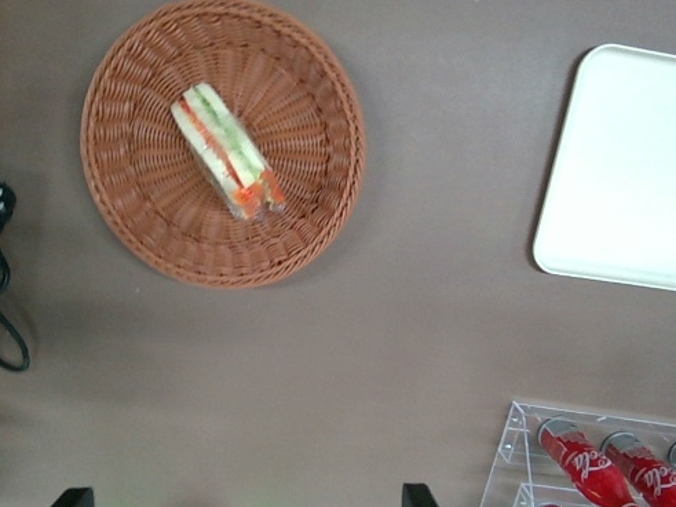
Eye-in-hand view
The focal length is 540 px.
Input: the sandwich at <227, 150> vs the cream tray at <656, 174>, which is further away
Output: The cream tray, I'd say.
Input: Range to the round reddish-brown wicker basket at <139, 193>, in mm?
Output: 581mm.
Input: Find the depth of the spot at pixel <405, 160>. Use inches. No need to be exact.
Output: Looks like 25in.
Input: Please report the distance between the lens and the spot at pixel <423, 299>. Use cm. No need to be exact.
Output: Somewhere near 65cm.
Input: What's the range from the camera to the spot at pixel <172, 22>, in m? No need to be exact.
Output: I'd say 0.53m.
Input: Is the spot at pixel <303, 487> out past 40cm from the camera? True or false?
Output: True
